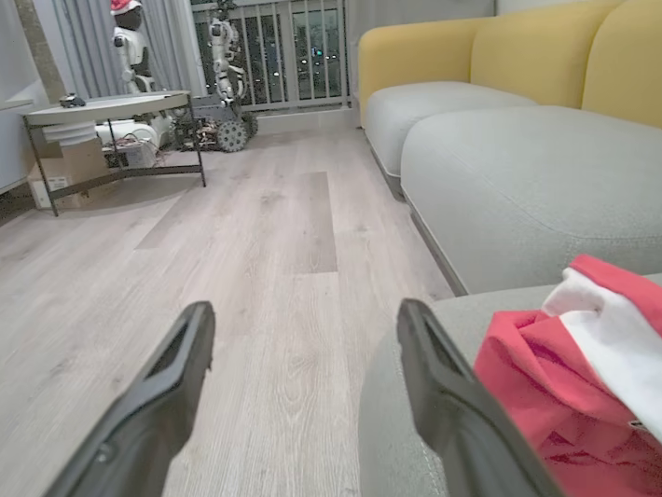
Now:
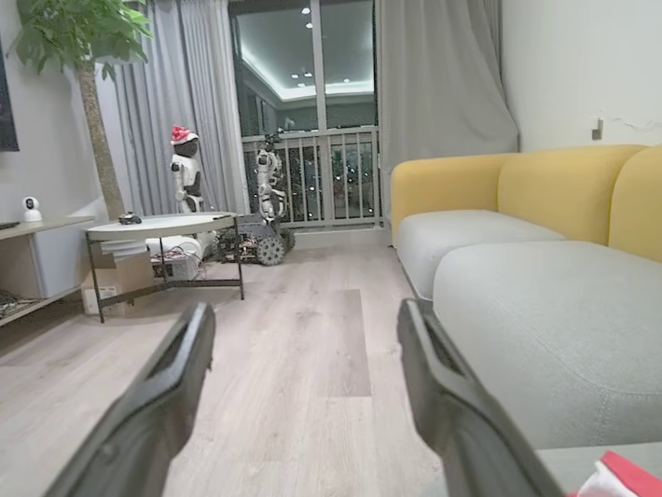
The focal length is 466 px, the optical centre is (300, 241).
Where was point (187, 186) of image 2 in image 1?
[135, 65]
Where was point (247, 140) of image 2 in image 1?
[198, 9]
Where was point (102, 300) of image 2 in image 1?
[52, 192]
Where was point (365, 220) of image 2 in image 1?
[332, 100]
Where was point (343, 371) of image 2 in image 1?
[310, 249]
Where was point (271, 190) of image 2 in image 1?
[228, 67]
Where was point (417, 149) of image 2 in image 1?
[386, 15]
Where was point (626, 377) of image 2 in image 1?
[594, 225]
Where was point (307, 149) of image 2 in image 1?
[266, 19]
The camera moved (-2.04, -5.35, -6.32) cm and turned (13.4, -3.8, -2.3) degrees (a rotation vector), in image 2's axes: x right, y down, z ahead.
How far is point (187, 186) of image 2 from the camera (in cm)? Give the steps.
Match in image 1: (135, 65)
Lens distortion: small
Corrected for the turn = (135, 65) rotated by (-13.4, 3.8, 2.3) degrees = (182, 178)
Disparity in y = 178 - 186 = -8 px, too small to triangulate
Depth: about 351.9 cm
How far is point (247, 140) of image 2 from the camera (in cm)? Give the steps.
Match in image 1: (198, 9)
Lens distortion: small
Corrected for the turn = (198, 9) rotated by (-13.4, 3.8, 2.3) degrees = (243, 132)
Disparity in y = 132 - 140 = -8 px, too small to triangulate
Depth: about 404.5 cm
